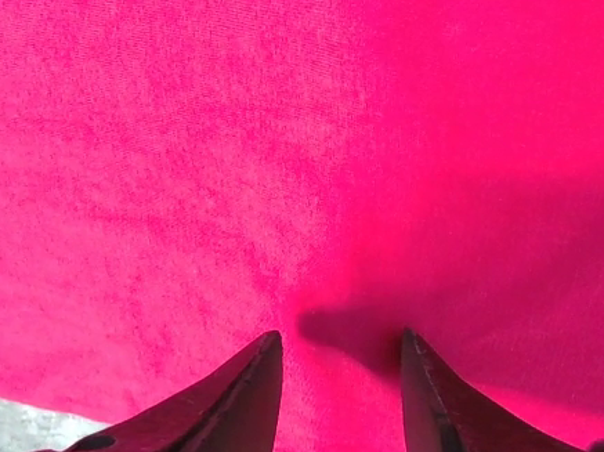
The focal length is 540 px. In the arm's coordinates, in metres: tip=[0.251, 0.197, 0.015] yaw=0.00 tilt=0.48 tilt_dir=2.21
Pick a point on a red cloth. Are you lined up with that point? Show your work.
Red cloth: at (516, 155)
Spot straight below the gripper: (347, 334)
Offset right in the picture ≈ 0.039 m
Offset up in the picture ≈ 0.054 m
Picture right, in the arm's axes = (cos(yaw), sin(yaw)) = (cos(0.00), sin(0.00)) = (1.000, 0.000)
Picture up, in the arm's axes = (-sin(yaw), cos(yaw)) = (0.000, 1.000)
Move = offset right × picture right + offset up × picture up = 0.039 × (1.000, 0.000) + 0.054 × (0.000, 1.000) = (0.039, 0.054) m
New position = tip + move = (0.251, 0.197) + (0.039, 0.054) = (0.290, 0.251) m
Distance to move = √(0.039² + 0.054²) = 0.067 m
Lined up (within 0.02 m)? 0.067 ≥ 0.02, so no
